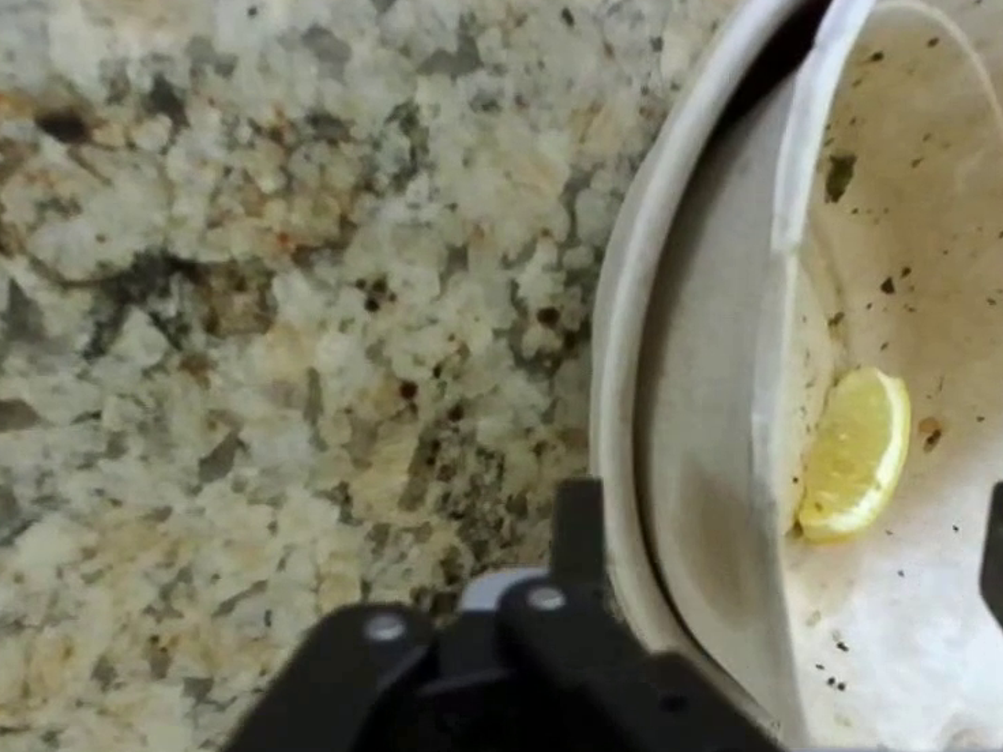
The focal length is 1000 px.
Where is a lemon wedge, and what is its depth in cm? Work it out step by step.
Pixel: (856, 455)
Endpoints: (824, 544), (886, 375)
Apparent span = sqrt((886 - 824)^2 + (544 - 375)^2) = 180 px
Real span ≈ 5.6 cm
Distance from the camera = focal length * real span / apparent span = 1000 * 5.6 / 180 = 31.1 cm
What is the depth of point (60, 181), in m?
0.178
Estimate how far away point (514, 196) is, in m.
0.238
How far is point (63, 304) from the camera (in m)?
0.183
